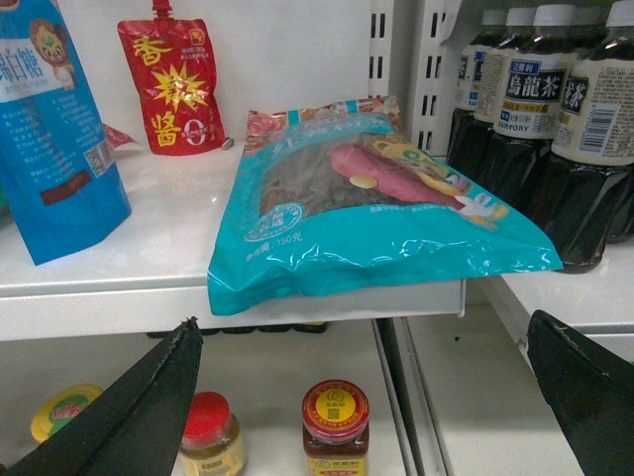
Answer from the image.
[INFO] the blue bag sideways distance from gripper (inches; positive means right): -7.6
[INFO] fingertip approach distance the blue bag (inches): 7.7
[INFO] required lateral move for the teal snack packet: right
